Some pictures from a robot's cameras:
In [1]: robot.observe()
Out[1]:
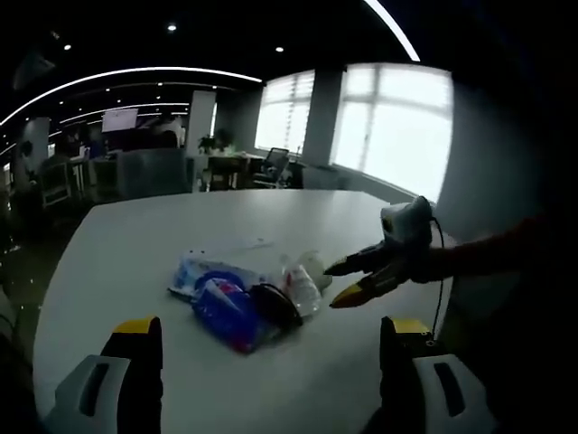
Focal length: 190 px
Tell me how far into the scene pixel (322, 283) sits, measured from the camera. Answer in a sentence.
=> Pixel (322, 283) appears at a camera distance of 41.4cm.
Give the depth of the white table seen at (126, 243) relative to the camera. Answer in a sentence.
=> Seen from the camera, the white table seen at (126, 243) lies at a depth of 44.9cm.
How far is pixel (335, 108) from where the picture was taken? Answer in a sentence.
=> The distance from the camera to pixel (335, 108) comes out to 230.3cm.
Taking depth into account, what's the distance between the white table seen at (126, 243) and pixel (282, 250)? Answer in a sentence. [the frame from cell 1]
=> The distance of the white table seen at (126, 243) from pixel (282, 250) is about 49.2cm.
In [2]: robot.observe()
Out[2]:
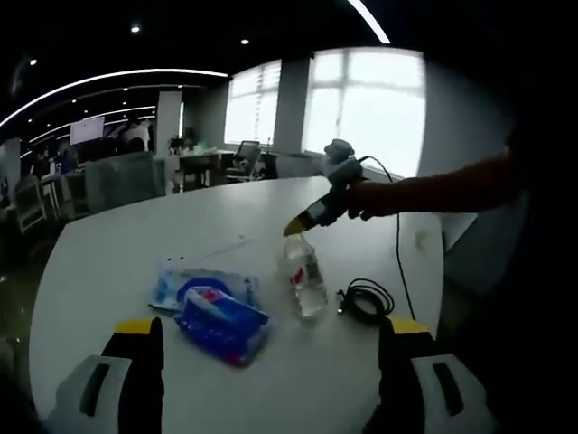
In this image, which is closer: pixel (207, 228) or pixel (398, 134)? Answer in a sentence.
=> In this photo, of pixel (207, 228) and pixel (398, 134), the one closer to the camera is pixel (207, 228).
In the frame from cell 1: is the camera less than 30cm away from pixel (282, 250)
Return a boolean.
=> false
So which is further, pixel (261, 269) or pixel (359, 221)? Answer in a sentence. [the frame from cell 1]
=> Out of pixel (261, 269) and pixel (359, 221), the one further from the camera is pixel (359, 221).
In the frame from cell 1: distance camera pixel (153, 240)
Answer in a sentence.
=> The photo places pixel (153, 240) at a depth of 49.3cm.
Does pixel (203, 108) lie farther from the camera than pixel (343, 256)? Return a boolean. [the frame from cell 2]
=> true
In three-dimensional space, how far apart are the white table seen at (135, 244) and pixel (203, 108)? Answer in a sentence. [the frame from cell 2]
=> Measured in 3D, the distance from the white table seen at (135, 244) to pixel (203, 108) is 529.1cm.
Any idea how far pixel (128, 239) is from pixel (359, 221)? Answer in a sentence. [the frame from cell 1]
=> The straight-line distance between pixel (128, 239) and pixel (359, 221) is 90.7cm.
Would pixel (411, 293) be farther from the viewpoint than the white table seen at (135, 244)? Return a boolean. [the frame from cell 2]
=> false
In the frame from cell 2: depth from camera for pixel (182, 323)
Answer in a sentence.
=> Looking through the camera, pixel (182, 323) is about 27.1cm away.
